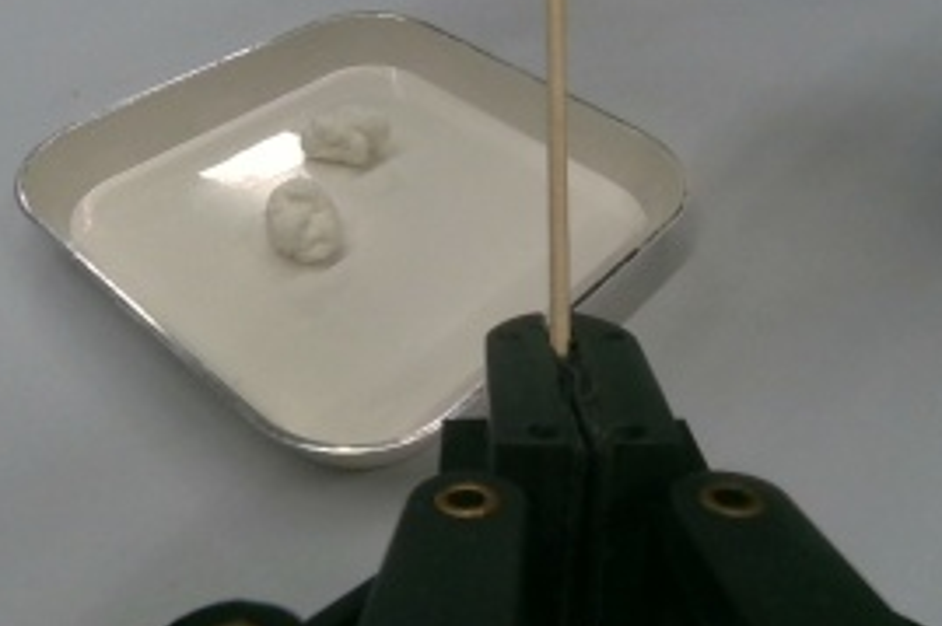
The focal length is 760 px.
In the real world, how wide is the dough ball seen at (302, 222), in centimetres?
2.0 cm
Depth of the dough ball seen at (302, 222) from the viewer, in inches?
8.1 in
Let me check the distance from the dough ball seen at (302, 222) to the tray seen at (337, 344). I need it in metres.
0.036 m
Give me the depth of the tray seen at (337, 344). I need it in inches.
7.7 in
